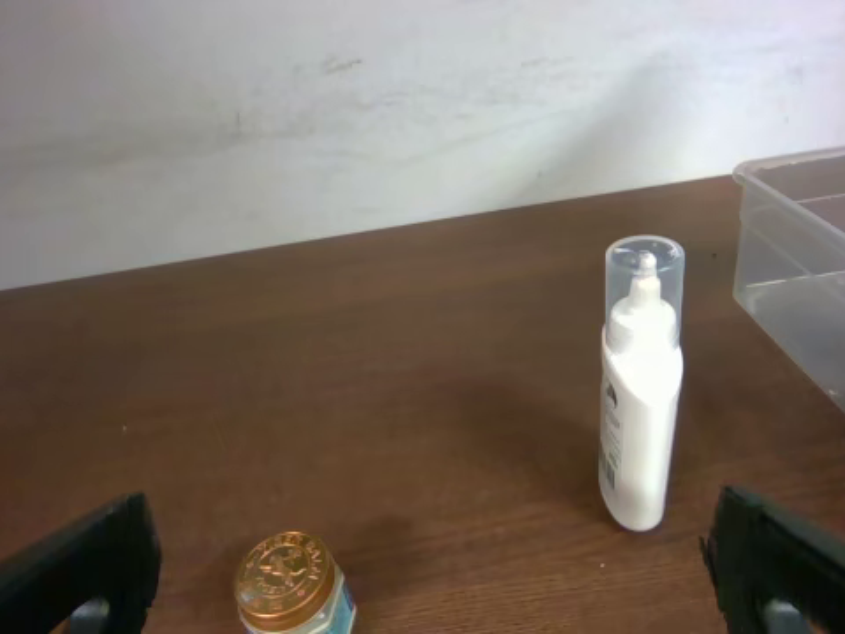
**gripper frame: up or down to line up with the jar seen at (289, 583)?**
down

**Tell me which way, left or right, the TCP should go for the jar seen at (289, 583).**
left

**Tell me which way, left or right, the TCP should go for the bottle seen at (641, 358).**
right

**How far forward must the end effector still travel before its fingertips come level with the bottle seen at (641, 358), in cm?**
12.4

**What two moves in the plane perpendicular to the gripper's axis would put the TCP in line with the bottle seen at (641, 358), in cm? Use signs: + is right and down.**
(8.1, 4.1)

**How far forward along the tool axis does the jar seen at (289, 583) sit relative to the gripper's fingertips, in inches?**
3.2

